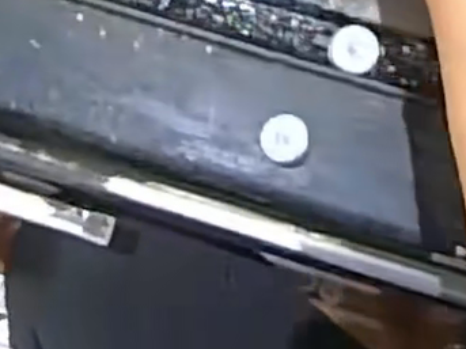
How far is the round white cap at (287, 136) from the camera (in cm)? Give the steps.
Opposite edges: (284, 113), (284, 166)
True span ~ 3.2 cm
Span in the image = 166 - 113 = 53 px
Focal length ~ 890 px
Distance = focal length * true span / span in the image = 890 * 3.2 / 53 = 53.7 cm
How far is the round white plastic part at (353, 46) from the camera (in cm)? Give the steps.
Opposite edges: (327, 50), (380, 50)
True span ~ 3.3 cm
Span in the image = 380 - 327 = 53 px
Distance = focal length * true span / span in the image = 890 * 3.3 / 53 = 55.4 cm
